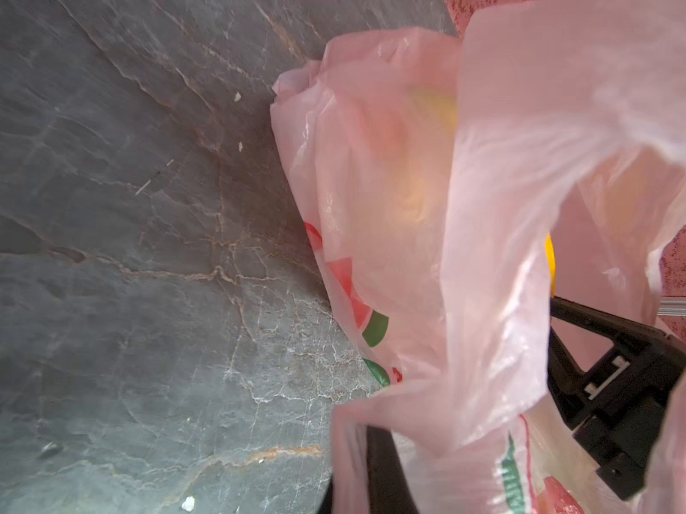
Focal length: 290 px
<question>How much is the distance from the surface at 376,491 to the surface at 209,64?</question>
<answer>208 millimetres</answer>
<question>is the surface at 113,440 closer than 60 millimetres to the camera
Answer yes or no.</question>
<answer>no</answer>
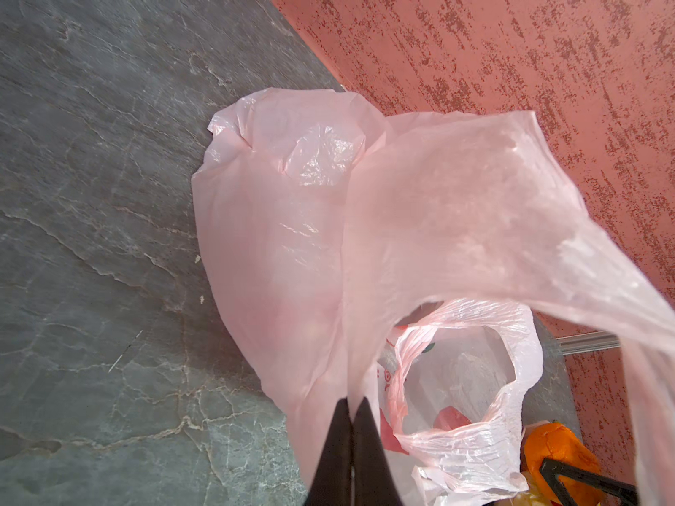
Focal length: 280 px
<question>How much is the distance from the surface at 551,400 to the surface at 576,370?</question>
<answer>278 millimetres</answer>
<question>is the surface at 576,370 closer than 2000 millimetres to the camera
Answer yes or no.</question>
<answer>yes</answer>
